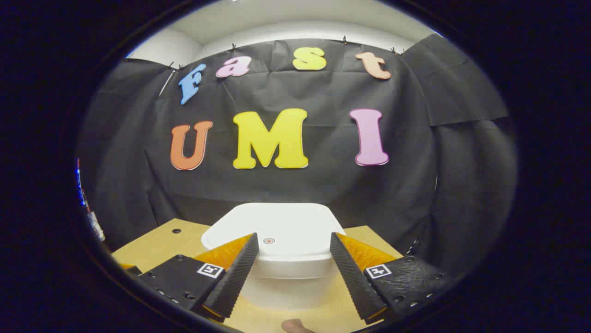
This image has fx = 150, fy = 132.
The surface at (x=213, y=126): less than 310 millimeters from camera? (Y/N) N
the depth at the surface at (x=179, y=223)? Tell me briefly. The depth of the surface at (x=179, y=223) is 595 millimeters.
What distance separates the surface at (x=179, y=126) from the camera? Tell me briefly. The surface at (x=179, y=126) sits 610 millimeters from the camera.
Does the surface at (x=417, y=137) sit beyond the 1000 millimeters mark from the camera? (Y/N) N
Tell me the distance from the viewpoint to the surface at (x=244, y=90). Answer in a sentence. The surface at (x=244, y=90) appears at a camera distance of 614 millimeters.
How far is the surface at (x=406, y=243) from where the picture was taken? Answer in a sentence. The camera sees the surface at (x=406, y=243) at a depth of 622 millimeters.
